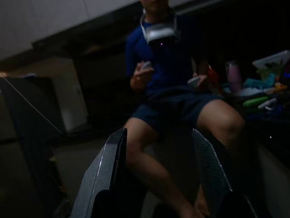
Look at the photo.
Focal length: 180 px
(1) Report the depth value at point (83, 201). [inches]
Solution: The depth is 2.4 inches.
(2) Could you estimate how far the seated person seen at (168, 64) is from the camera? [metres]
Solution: It's 0.981 metres away.
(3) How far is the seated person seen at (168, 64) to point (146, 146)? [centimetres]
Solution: roughly 45.0 centimetres
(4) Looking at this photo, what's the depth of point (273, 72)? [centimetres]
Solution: Estimated at 100.2 centimetres.
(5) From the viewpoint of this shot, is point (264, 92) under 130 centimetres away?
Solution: yes
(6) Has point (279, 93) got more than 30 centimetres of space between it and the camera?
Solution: yes
